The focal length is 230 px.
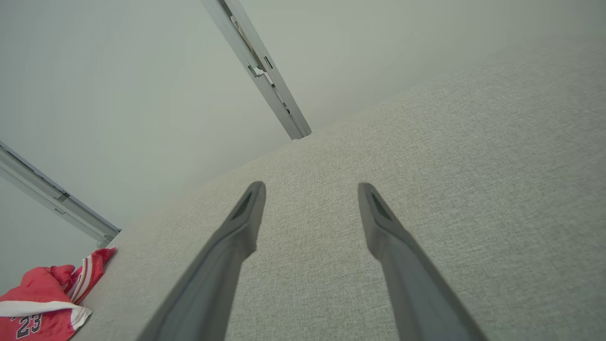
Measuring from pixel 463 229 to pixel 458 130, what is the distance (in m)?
0.13

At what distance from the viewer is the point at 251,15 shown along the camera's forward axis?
1.910 ft

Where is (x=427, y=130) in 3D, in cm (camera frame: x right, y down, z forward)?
(14.9, -4.7, 28.1)

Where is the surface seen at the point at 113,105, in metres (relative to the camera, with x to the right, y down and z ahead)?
(-0.602, -0.205, 0.724)

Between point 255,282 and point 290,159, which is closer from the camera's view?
point 255,282

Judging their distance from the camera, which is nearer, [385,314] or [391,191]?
[385,314]

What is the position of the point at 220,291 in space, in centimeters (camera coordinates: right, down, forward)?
(-2.3, 3.3, 6.4)

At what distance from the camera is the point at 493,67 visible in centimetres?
32.0

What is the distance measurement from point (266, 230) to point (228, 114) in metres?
0.55

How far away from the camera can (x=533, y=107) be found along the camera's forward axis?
23.1 centimetres

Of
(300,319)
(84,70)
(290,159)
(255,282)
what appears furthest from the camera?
(84,70)

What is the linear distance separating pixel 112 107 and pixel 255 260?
0.79 meters

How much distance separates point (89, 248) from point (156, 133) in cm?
63.7

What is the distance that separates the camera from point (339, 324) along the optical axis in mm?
174

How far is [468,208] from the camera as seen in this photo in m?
0.19

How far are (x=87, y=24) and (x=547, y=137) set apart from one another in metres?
0.96

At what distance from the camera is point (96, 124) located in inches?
30.07

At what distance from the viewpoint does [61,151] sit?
32.49 inches

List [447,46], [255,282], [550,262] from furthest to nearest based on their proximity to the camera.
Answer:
[447,46]
[255,282]
[550,262]

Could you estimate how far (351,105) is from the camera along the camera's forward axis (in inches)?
27.64

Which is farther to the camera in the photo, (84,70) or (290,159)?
(84,70)

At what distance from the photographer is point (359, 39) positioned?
600 mm

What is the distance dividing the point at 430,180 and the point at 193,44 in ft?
2.21
